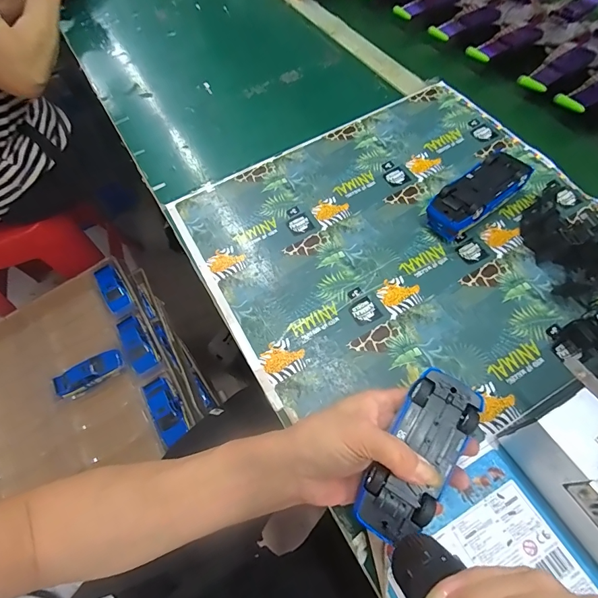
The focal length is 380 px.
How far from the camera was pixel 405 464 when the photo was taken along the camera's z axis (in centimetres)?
27.2

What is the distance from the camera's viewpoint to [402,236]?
0.457 metres

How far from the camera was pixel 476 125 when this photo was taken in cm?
53.8

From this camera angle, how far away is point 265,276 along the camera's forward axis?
0.444 meters

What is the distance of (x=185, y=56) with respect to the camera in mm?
677

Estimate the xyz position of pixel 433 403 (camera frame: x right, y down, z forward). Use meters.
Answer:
(0.105, 0.082, 0.301)

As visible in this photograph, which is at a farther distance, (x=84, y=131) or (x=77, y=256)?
(x=77, y=256)

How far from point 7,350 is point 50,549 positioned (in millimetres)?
719

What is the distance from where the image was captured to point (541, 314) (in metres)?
0.398

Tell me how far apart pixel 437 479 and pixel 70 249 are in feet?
3.247

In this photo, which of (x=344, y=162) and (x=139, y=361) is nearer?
(x=344, y=162)

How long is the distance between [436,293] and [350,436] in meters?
0.213

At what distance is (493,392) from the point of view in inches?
14.33

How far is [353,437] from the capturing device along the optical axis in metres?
0.267

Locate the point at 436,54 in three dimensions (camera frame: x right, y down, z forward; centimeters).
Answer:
(24.1, -42.9, 67.4)

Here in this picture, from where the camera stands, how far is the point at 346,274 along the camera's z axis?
43.8 cm

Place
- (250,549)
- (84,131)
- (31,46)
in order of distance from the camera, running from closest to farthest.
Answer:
(250,549) → (31,46) → (84,131)

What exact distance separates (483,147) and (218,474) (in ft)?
1.678

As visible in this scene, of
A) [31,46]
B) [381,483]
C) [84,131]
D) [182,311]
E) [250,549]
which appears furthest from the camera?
[182,311]

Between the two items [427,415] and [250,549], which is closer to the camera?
[427,415]

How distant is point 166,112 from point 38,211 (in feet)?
1.491

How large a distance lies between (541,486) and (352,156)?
42.7 cm

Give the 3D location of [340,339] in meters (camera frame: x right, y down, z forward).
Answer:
(0.044, 0.042, 0.400)
